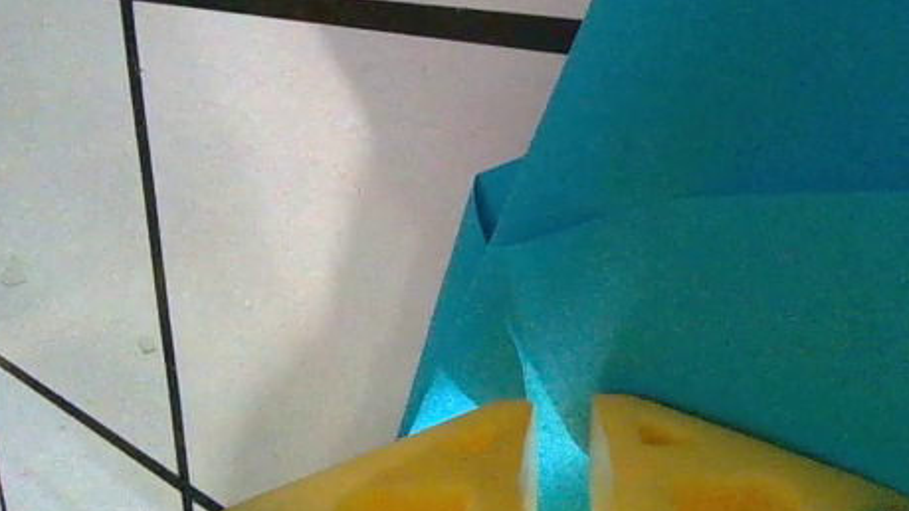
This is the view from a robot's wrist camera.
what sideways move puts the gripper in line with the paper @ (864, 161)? Something like 2.5 cm right.
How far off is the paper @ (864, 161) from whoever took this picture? It's roughly 6.6 cm from the lens.
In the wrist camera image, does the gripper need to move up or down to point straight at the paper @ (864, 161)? I'd say up.
